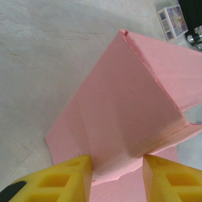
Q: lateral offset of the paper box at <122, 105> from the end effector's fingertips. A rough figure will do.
right by 2mm
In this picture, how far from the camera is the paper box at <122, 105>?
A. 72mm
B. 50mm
A
